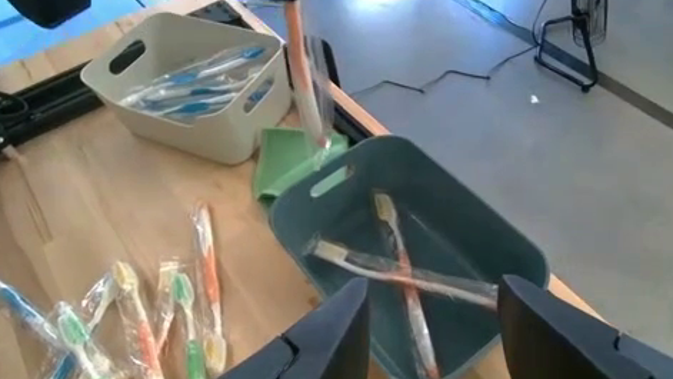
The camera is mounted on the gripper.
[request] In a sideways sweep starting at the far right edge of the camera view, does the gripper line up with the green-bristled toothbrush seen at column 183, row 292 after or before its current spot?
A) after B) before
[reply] A
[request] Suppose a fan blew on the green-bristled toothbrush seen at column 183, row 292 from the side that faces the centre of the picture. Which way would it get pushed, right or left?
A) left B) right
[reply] A
